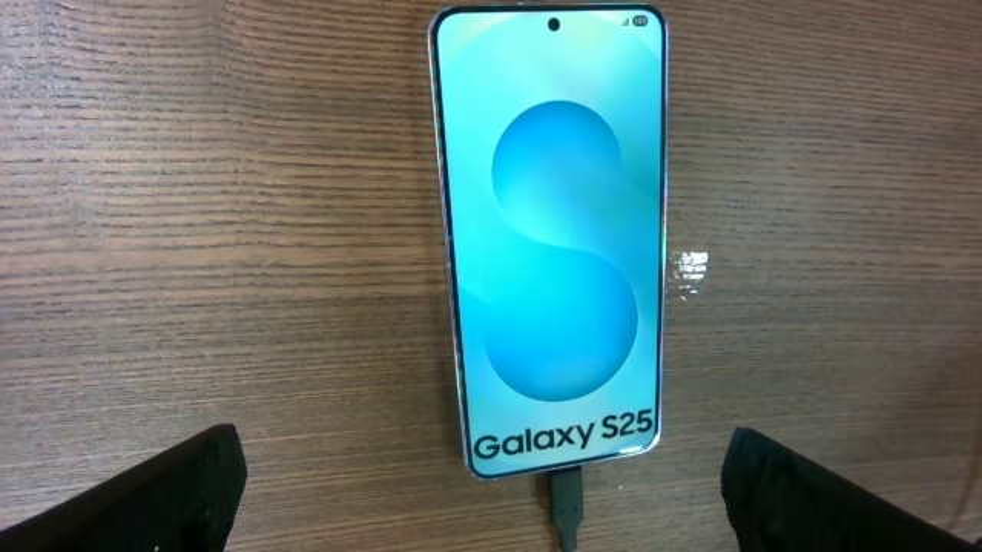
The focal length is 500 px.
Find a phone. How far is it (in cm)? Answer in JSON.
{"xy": [550, 71], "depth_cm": 14.1}
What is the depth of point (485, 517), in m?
0.18
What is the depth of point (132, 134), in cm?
13.0
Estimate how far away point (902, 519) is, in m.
0.06
